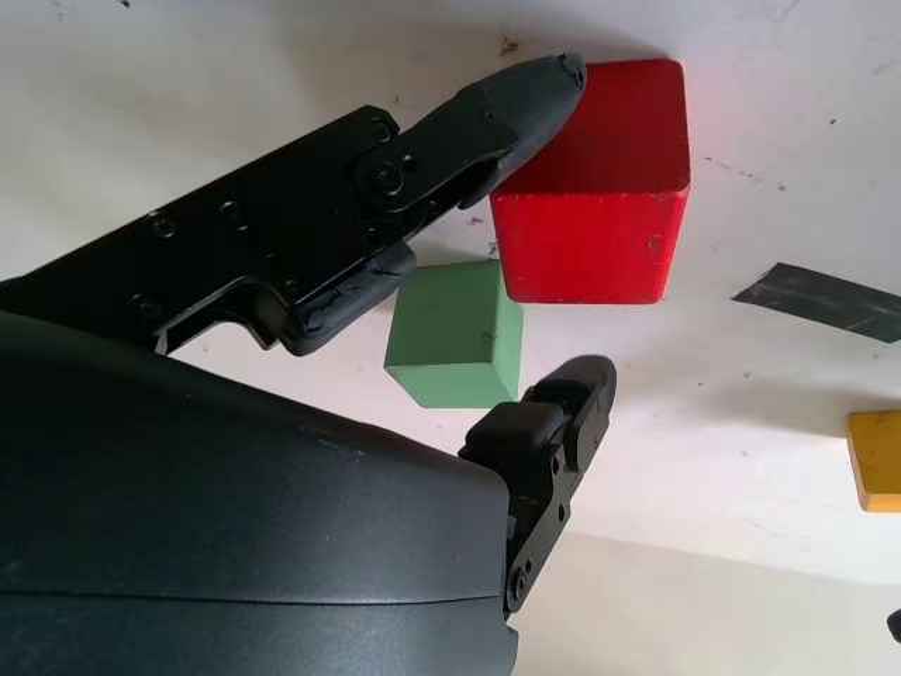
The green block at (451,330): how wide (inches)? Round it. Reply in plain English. To grasp the green block at (451,330), the gripper must open about 2 in.
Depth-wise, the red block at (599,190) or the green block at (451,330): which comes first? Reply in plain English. Checking the red block at (599,190) against the green block at (451,330), the one with less depth is the red block.
